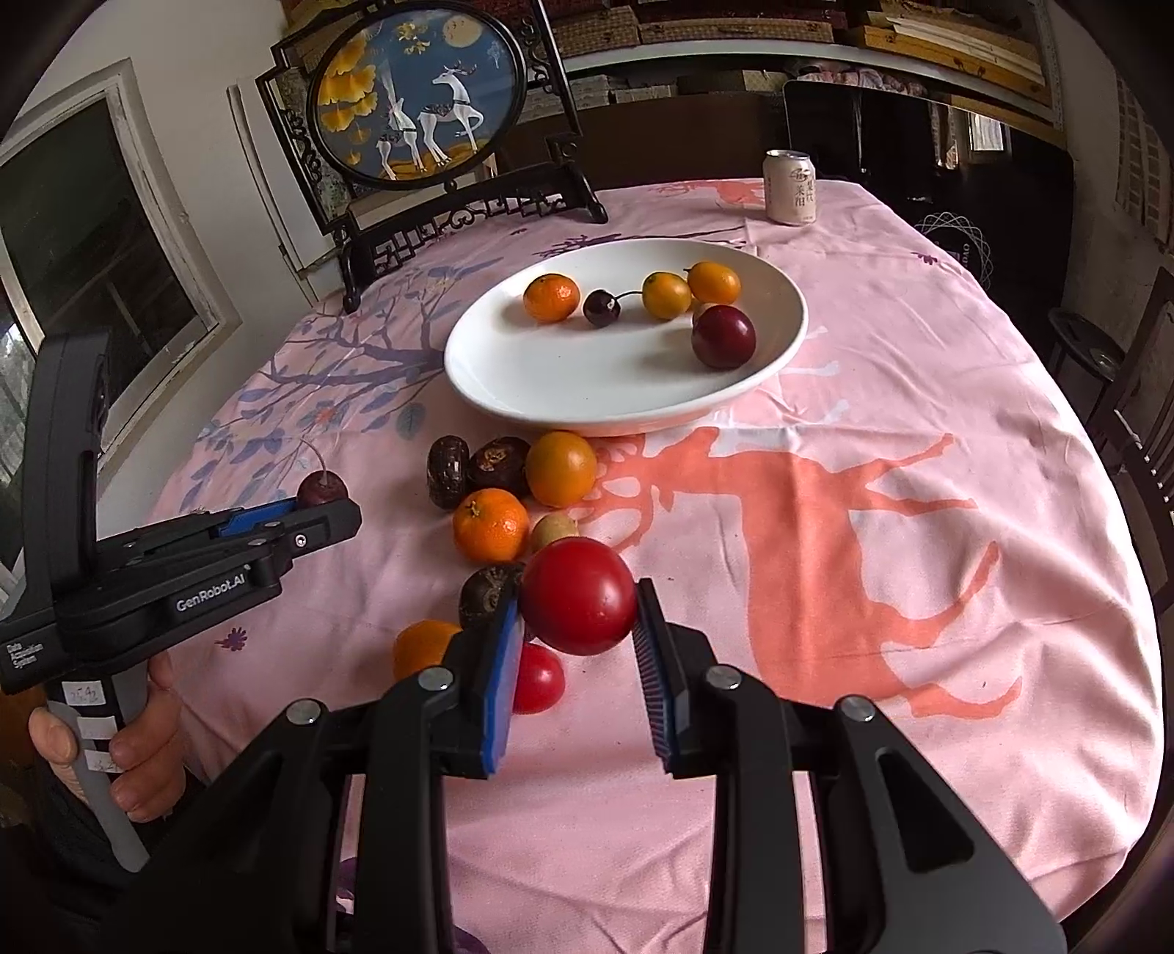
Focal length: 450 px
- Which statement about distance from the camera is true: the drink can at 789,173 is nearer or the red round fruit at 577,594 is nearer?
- The red round fruit is nearer
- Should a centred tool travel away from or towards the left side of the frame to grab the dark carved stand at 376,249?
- Towards
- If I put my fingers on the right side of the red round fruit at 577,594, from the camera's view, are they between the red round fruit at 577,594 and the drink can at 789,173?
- Yes
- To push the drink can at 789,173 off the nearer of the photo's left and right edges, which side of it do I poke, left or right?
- Left
